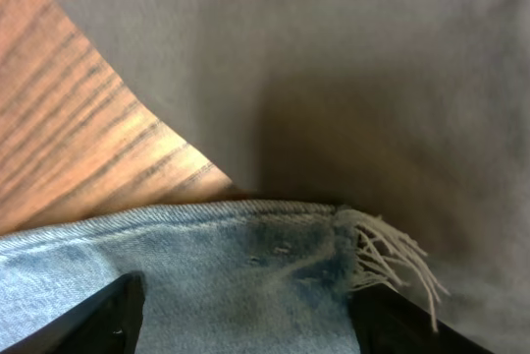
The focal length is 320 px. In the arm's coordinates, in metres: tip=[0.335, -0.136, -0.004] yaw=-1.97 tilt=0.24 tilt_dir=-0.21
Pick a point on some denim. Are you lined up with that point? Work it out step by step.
Denim: at (245, 262)
Where the gripper would land: (246, 284)
Gap right in the picture ≈ -0.001 m
Gap up in the picture ≈ 0.007 m
Picture right, in the arm's axes = (cos(yaw), sin(yaw)) = (cos(-1.97), sin(-1.97)) = (-0.389, -0.921)
Picture up, in the arm's axes = (-sin(yaw), cos(yaw)) = (0.921, -0.389)
Move = gap right × picture right + gap up × picture up = -0.001 × (-0.389, -0.921) + 0.007 × (0.921, -0.389) = (0.007, -0.002) m
New position = tip + move = (0.335, -0.136) + (0.007, -0.002) = (0.342, -0.138) m
Distance to move = √(0.007² + (-0.002)²) = 0.007 m
Lined up (within 0.02 m)? 0.007 < 0.02, so yes
